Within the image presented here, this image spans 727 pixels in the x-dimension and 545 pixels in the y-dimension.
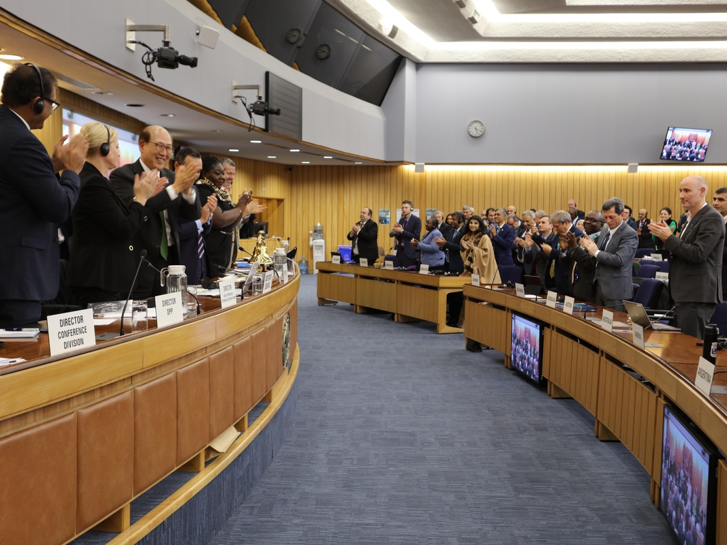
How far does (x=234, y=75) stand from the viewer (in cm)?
845

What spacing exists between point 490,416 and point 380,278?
16.1 ft

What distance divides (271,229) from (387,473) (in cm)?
1256

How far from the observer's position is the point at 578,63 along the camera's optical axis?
43.8 feet

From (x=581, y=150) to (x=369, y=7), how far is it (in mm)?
5464

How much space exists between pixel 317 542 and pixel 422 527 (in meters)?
0.46

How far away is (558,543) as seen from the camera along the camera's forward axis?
2.65 metres

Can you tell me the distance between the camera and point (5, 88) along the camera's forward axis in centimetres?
202

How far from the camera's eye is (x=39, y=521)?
1531mm

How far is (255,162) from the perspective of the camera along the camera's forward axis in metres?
14.0

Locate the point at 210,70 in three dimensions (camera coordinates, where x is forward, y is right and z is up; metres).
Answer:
(7.73, -1.82, 2.40)

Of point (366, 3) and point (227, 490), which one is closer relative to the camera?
point (227, 490)

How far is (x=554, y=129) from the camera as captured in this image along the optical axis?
44.8 feet

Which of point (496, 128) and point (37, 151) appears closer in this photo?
point (37, 151)

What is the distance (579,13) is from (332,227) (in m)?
7.00

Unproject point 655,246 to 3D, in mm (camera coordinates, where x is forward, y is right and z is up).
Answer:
(10057, 4547, 408)

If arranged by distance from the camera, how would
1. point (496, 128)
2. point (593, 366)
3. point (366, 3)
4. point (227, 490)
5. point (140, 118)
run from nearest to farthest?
point (227, 490)
point (593, 366)
point (140, 118)
point (366, 3)
point (496, 128)

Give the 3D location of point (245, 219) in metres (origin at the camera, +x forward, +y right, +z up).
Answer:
(4.84, -0.88, 0.39)

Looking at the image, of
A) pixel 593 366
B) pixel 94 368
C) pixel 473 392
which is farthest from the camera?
pixel 473 392

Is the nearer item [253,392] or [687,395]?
[687,395]

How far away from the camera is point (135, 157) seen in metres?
8.77

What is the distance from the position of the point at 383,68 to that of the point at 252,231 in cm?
796

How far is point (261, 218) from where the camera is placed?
51.7ft
